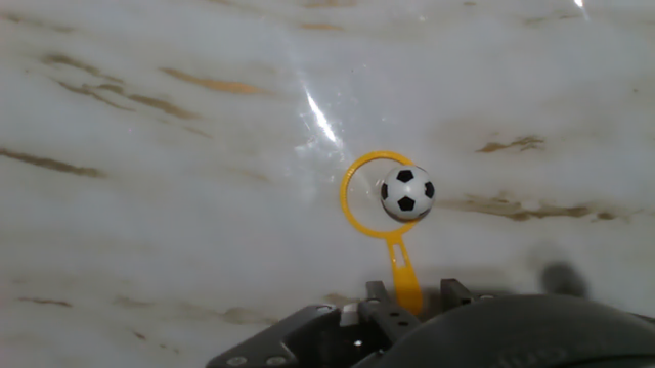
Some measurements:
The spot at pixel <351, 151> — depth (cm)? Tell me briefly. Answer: 32.2 cm from the camera.
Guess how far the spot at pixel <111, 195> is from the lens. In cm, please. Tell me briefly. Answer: Approximately 32.4 cm.
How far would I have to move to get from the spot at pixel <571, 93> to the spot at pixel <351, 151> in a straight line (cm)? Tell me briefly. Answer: ~15.7 cm
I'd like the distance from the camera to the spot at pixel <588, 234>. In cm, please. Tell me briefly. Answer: The spot at pixel <588, 234> sits about 31.6 cm away.
